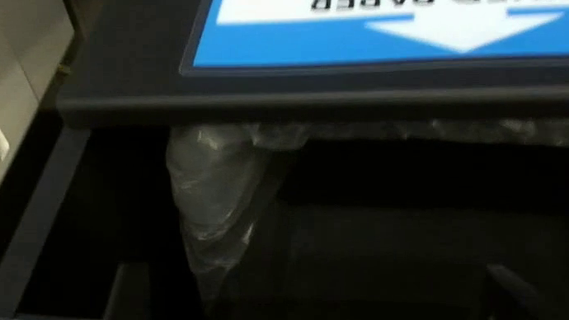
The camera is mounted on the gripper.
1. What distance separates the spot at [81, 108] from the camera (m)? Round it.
approximately 0.33m
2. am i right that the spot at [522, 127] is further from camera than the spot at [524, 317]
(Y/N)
Y
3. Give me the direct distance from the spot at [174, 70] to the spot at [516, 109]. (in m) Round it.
approximately 0.17m
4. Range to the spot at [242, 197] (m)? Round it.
approximately 0.45m
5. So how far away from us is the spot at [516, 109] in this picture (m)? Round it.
approximately 0.31m
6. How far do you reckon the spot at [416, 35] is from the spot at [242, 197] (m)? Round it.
approximately 0.18m
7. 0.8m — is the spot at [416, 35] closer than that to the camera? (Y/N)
Y
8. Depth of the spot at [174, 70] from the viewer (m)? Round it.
approximately 0.33m
